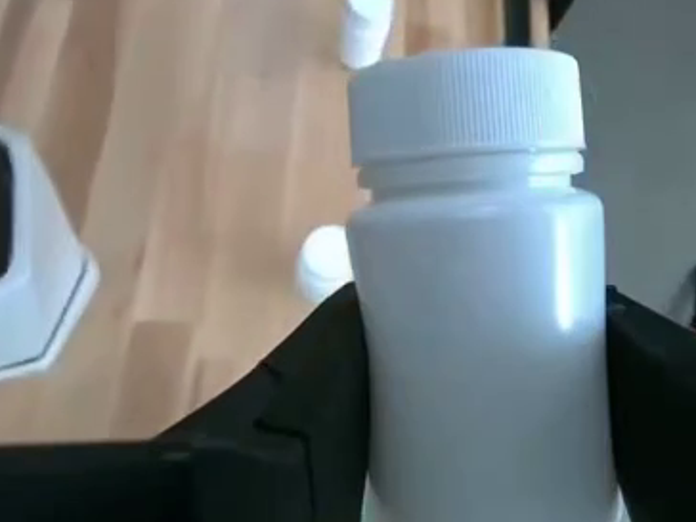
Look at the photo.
To be placed on the white cap at pixel x=486, y=98, does the bottle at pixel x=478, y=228 have to go down or up in the frame?
Options: up | down
=> up
Is the width of the white cap at pixel x=486, y=98 under 2.9 cm?
Options: Yes | No
=> Yes
